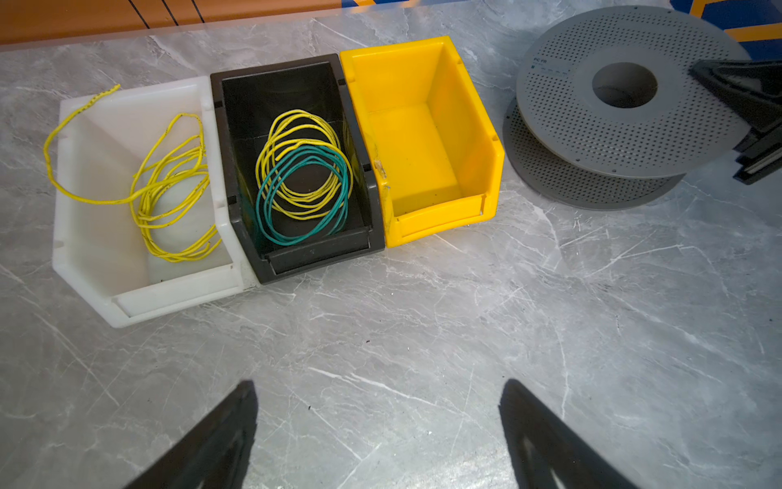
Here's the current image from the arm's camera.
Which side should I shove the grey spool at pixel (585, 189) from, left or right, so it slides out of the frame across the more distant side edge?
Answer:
Right.
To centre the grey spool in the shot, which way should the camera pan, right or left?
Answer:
Right.
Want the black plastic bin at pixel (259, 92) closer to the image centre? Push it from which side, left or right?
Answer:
Left.
